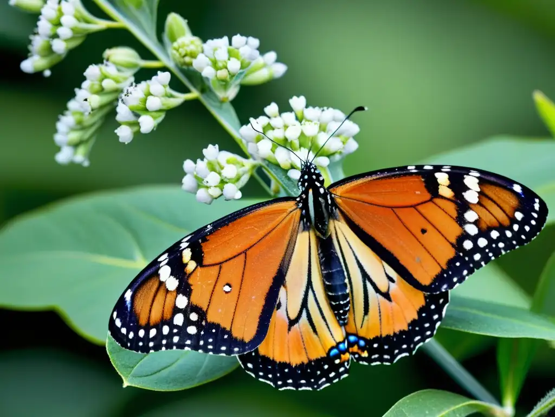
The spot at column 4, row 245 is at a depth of twenty-five centimetres.
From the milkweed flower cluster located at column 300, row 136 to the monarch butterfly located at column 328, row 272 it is three centimetres.
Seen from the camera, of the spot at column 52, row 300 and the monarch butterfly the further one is the spot at column 52, row 300.
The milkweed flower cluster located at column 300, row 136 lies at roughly nineteen centimetres from the camera.
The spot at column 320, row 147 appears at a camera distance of nineteen centimetres.
